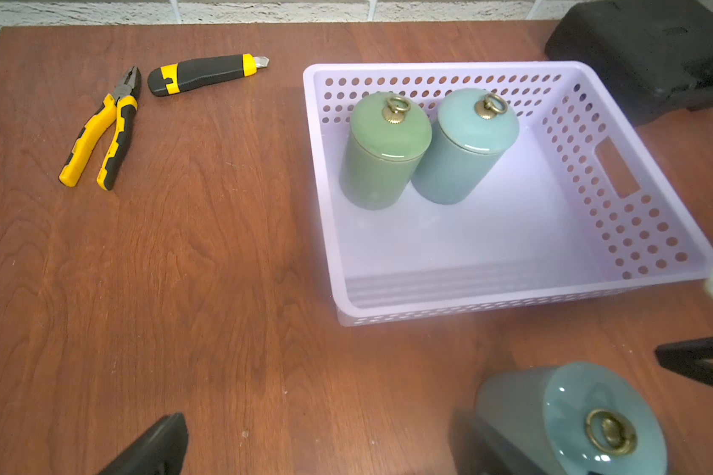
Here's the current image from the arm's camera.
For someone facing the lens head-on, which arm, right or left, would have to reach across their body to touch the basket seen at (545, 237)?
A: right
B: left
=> A
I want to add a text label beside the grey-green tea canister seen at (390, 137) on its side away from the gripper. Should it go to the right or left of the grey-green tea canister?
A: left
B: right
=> B
